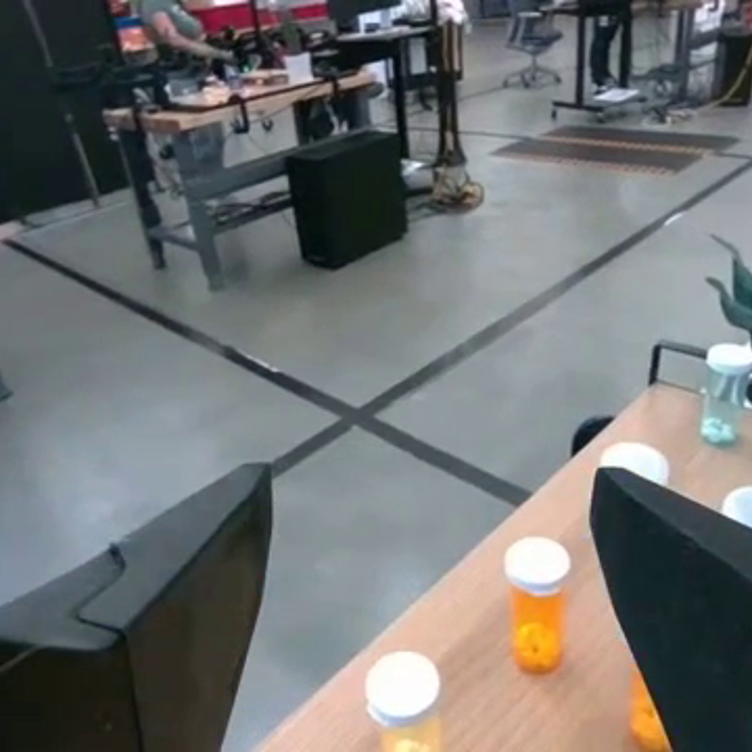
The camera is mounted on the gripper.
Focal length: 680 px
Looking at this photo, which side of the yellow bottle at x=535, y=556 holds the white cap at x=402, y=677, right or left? Left
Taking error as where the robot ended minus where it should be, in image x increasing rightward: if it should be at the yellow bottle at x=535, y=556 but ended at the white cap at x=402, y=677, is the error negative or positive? Negative
